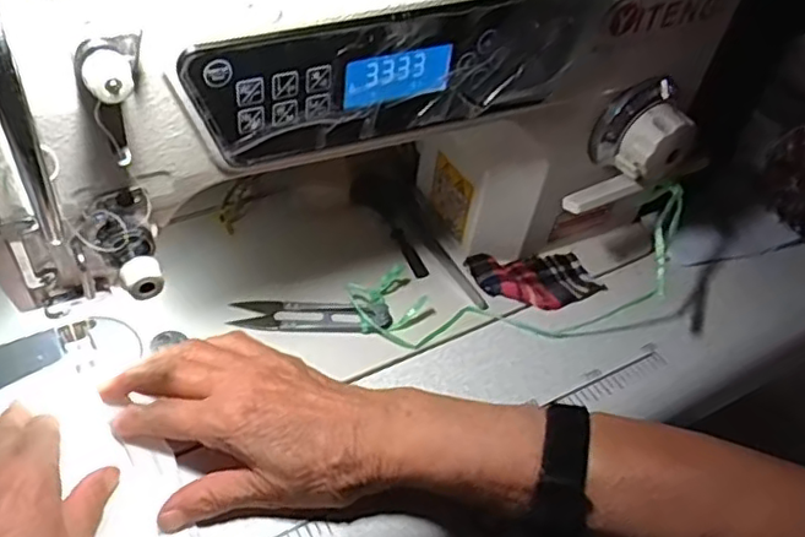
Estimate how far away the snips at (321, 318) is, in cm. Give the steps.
Endpoints: (230, 320), (391, 322)
True span ~ 10.4 cm
Span in the image = sqrt((391 - 230)**2 + (322 - 320)**2) = 161 px
Focal length ~ 710 px
Distance from the camera = focal length * true span / span in the image = 710 * 10.4 / 161 = 45.9 cm
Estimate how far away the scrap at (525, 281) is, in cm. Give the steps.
Endpoints: (477, 285), (601, 284)
True span ~ 8.6 cm
Span in the image = sqrt((601 - 477)**2 + (285 - 284)**2) = 124 px
Distance from the camera = focal length * true span / span in the image = 710 * 8.6 / 124 = 49.2 cm
